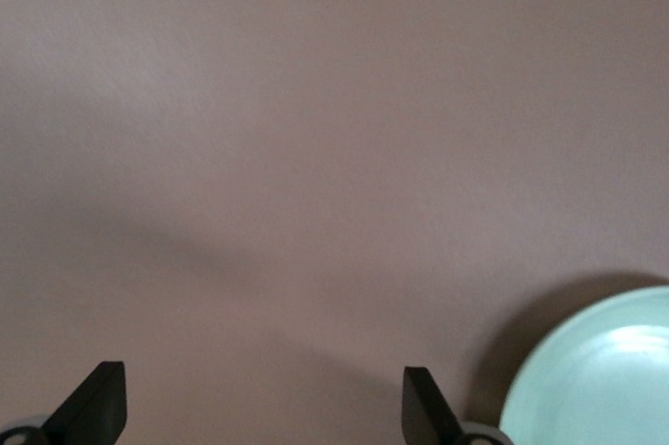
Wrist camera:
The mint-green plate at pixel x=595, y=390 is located 23.9 cm from the end effector's fingertips.
